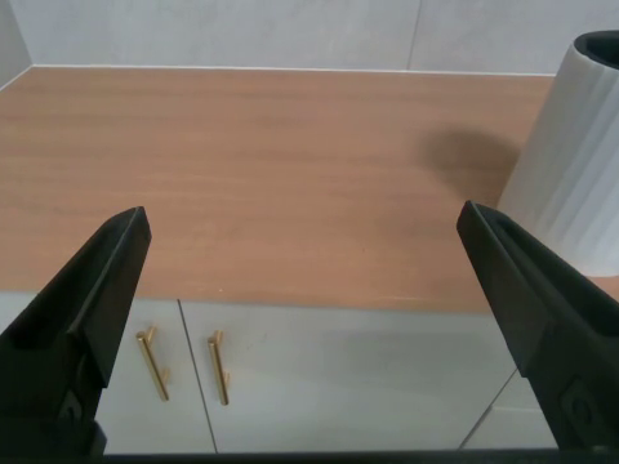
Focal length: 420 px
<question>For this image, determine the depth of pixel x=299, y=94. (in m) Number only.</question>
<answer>0.782</answer>
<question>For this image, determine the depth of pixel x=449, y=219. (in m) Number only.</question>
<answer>0.518</answer>
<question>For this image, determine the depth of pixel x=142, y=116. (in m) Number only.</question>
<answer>0.676</answer>
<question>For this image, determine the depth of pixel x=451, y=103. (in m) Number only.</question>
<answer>0.791</answer>
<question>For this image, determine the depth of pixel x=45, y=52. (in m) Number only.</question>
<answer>0.813</answer>
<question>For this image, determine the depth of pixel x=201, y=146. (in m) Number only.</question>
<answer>0.613</answer>
